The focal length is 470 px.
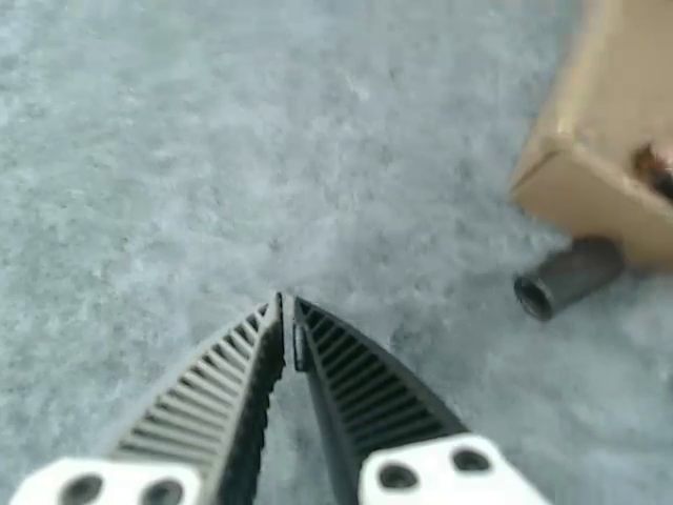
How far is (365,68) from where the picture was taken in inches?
7.21

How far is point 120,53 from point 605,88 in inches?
7.42

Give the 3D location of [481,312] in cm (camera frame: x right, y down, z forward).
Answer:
(4.8, 1.9, 15.8)

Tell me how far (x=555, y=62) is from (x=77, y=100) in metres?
0.18

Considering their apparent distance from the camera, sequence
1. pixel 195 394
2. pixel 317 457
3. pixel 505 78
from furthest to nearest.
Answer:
pixel 505 78, pixel 317 457, pixel 195 394

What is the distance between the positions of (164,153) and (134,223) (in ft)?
0.09

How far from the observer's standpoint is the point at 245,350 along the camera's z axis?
10.7cm

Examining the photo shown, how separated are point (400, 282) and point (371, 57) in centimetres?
9.0

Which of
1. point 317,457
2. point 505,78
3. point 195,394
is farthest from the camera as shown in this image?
point 505,78

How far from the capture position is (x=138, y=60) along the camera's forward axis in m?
0.18

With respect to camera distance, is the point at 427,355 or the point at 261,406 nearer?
the point at 261,406

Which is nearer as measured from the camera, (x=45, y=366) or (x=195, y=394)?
(x=195, y=394)

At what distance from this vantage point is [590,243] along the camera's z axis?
0.520 ft

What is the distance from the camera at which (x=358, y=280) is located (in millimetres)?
160

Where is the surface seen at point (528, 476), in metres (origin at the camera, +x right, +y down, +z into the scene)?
(0.058, 0.067, 0.144)

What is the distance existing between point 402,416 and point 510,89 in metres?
0.14

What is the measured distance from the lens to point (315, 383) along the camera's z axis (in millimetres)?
104

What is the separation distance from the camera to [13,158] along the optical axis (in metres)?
0.17

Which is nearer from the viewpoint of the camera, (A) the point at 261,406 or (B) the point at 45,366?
(A) the point at 261,406

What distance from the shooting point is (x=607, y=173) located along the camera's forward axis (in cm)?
13.6

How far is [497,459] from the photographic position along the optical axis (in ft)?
0.25

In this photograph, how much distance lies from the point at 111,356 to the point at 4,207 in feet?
0.22

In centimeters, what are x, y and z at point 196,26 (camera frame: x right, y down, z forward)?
(-5.6, -9.0, 18.8)
